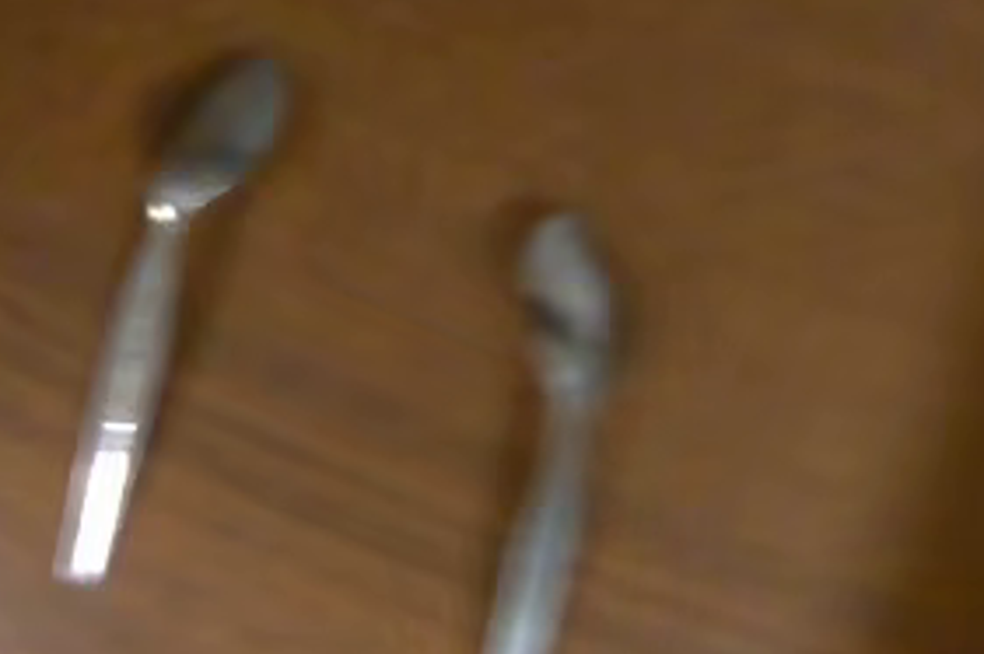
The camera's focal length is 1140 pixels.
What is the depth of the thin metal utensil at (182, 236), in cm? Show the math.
Physical size: about 12.7 cm
Endpoints: (56, 562), (251, 60)
Apparent size = sqrt((251 - 56)^2 + (562 - 60)^2) = 539 px
Depth = focal length * physical size / apparent size = 1140 * 12.7 / 539 = 26.9 cm
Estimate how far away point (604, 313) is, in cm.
26.5
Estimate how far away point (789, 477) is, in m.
0.260
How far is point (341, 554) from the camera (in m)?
0.262
